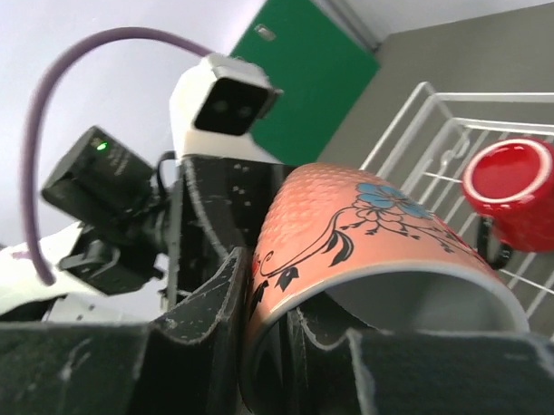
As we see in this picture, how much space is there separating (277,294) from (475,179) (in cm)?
32.2

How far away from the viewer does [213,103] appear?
0.215 meters

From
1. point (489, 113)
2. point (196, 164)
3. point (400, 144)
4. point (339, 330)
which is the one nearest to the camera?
point (339, 330)

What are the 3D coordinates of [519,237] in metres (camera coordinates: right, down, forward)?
(0.238, 0.030, 0.346)

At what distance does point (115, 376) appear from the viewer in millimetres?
31

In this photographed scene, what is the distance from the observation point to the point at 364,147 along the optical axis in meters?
0.710

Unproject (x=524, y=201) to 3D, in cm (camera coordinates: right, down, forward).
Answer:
(21.4, -0.5, 30.5)

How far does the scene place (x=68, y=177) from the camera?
0.763 ft

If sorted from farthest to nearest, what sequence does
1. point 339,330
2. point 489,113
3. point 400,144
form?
1. point 489,113
2. point 400,144
3. point 339,330

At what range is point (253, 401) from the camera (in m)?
0.103

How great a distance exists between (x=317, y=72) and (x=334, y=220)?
72.9 cm

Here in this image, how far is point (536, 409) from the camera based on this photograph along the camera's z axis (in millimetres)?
30

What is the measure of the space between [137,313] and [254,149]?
29.84 inches

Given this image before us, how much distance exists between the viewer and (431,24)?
0.748 m

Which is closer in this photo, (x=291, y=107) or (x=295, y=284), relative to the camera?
(x=295, y=284)

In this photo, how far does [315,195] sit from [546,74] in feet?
1.774

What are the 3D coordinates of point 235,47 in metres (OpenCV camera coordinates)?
(-0.084, -0.324, 0.714)

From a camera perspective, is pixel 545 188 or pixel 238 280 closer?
pixel 238 280

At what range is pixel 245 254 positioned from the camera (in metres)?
0.136

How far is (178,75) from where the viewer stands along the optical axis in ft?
2.454

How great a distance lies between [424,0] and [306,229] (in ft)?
2.543

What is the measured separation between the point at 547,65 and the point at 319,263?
1.937 feet

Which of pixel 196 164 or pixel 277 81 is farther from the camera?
pixel 277 81
